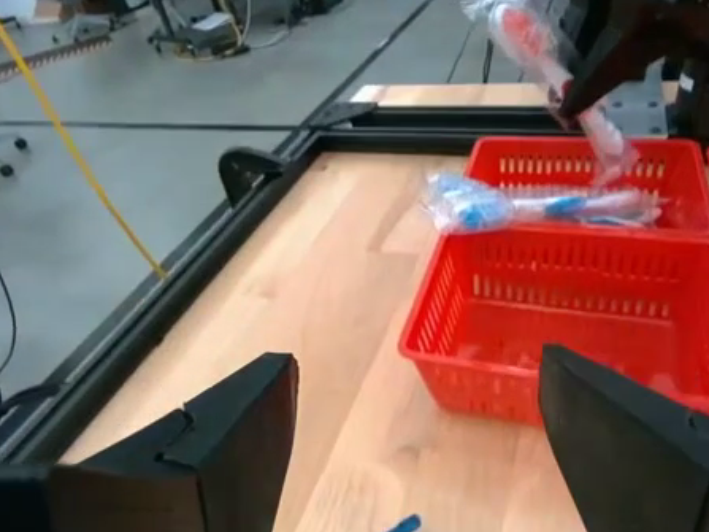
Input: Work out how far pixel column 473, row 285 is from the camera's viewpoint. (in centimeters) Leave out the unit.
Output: 33.7
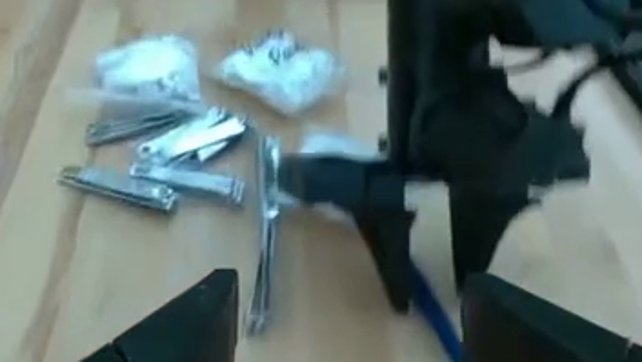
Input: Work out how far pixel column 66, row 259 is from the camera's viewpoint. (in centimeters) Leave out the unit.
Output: 33.0
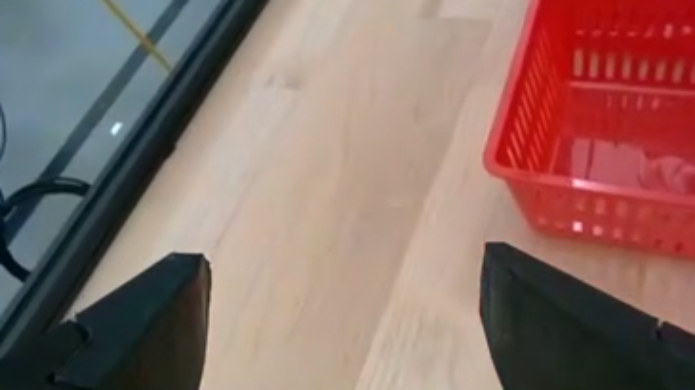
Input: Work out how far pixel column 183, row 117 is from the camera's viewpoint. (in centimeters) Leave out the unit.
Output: 37.0
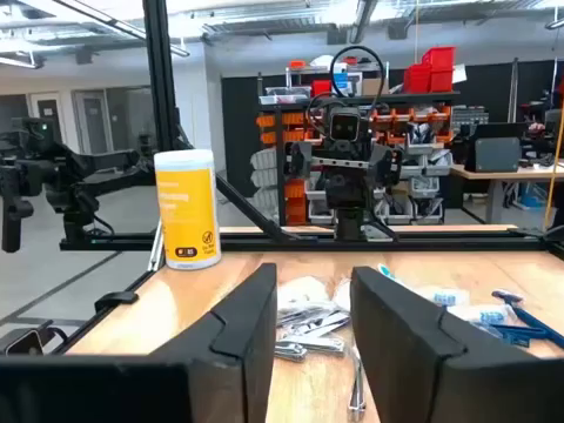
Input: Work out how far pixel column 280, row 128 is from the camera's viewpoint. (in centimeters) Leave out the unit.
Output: 270.9
